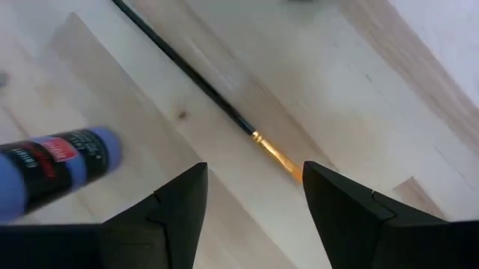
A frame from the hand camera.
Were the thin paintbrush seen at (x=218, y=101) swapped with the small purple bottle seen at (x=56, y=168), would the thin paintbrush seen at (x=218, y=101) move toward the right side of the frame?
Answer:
No
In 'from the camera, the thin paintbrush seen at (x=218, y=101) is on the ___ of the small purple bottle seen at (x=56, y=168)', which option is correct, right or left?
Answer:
Right
